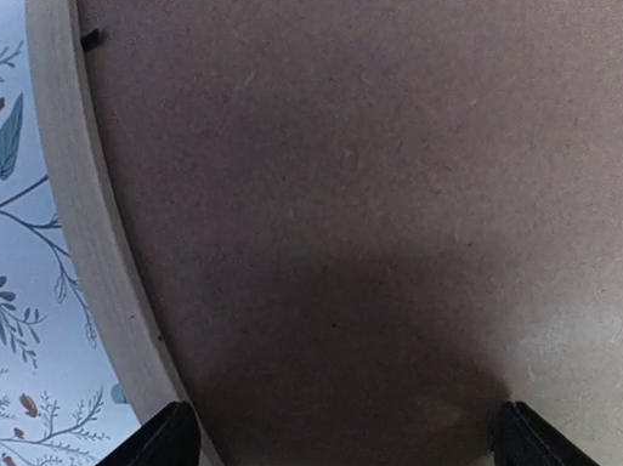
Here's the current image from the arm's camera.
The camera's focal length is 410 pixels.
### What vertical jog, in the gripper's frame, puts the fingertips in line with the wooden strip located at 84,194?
Up by 5.3 centimetres

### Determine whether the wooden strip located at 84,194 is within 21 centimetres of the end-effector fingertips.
Yes

